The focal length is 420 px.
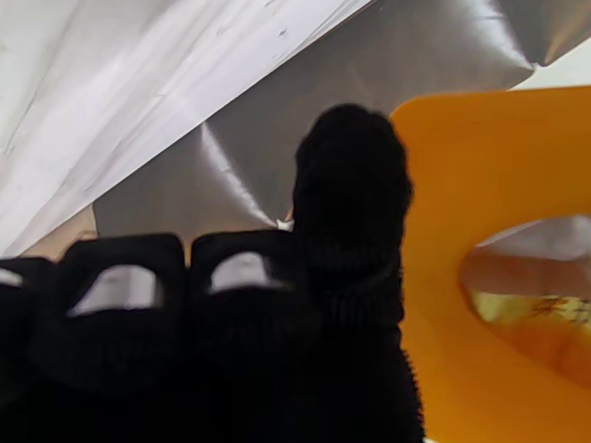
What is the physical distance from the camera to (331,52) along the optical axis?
0.558m

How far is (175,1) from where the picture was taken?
0.247 meters

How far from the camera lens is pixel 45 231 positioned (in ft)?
1.795

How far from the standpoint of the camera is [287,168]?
571mm

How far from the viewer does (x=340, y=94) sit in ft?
1.848

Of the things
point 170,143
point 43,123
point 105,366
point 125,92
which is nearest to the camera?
point 105,366

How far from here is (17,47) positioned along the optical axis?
0.624 feet

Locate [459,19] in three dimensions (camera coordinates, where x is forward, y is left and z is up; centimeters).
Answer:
(55.8, -20.4, 25.6)

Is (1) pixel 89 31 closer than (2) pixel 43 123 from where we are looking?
Yes

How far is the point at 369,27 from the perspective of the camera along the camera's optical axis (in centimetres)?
55.6

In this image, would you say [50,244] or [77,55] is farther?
[50,244]

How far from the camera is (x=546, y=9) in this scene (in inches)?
22.03

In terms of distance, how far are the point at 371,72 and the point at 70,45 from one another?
1.379 ft

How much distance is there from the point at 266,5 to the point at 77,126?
183 mm

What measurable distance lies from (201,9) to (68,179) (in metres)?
0.244

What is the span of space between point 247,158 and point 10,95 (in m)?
0.364

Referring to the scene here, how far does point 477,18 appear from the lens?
0.559 metres

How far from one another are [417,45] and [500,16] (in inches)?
4.20

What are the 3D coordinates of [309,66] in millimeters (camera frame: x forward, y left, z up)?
(559, -16, 205)

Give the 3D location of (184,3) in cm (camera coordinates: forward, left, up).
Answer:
(25.8, 7.1, 13.8)

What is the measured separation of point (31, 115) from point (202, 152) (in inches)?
12.64

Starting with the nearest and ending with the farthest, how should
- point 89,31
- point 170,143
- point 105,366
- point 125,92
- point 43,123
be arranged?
1. point 105,366
2. point 89,31
3. point 43,123
4. point 125,92
5. point 170,143

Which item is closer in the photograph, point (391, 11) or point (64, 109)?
point (64, 109)
